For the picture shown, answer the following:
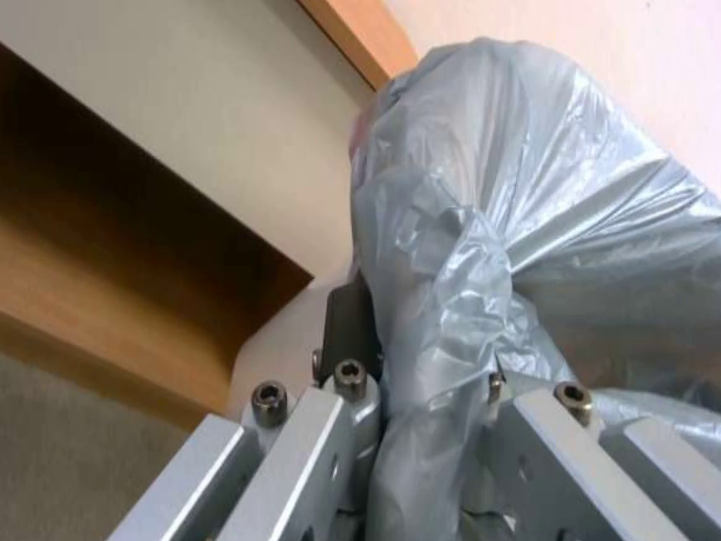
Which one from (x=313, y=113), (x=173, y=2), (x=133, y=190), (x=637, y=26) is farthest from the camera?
(x=637, y=26)

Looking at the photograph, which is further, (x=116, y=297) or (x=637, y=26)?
(x=637, y=26)

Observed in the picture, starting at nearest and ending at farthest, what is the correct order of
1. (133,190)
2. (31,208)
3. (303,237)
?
(303,237)
(31,208)
(133,190)

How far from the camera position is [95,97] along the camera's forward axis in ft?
0.954

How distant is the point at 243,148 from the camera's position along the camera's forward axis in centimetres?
32.6

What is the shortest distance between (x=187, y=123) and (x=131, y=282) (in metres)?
0.265

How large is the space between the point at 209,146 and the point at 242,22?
0.081 m

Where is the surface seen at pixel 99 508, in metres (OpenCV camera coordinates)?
(-0.279, 0.191, 0.428)

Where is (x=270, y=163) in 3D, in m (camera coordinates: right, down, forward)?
(-0.075, -0.066, 0.336)

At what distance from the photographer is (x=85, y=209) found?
50.3 cm

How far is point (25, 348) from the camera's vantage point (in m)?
0.421

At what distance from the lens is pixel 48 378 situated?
44.4cm

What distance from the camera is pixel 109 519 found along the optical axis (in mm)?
431

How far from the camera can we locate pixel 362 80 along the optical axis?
0.304m

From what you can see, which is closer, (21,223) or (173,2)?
(173,2)

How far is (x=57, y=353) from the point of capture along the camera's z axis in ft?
1.409

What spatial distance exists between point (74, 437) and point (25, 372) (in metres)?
0.073

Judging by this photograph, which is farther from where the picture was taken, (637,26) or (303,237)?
(637,26)

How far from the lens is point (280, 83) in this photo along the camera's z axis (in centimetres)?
30.0

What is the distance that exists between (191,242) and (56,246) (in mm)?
184

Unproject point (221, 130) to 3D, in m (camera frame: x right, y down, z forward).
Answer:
(-0.109, -0.082, 0.316)

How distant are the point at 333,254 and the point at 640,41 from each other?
0.667m

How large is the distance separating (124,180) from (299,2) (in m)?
0.426
